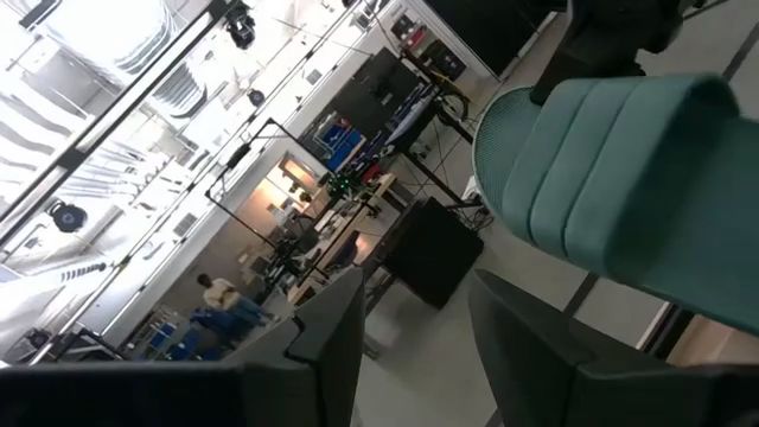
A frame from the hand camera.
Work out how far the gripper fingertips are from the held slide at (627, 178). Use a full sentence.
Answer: The straight-line distance between the gripper tips and the held slide at (627, 178) is 12.2 centimetres.
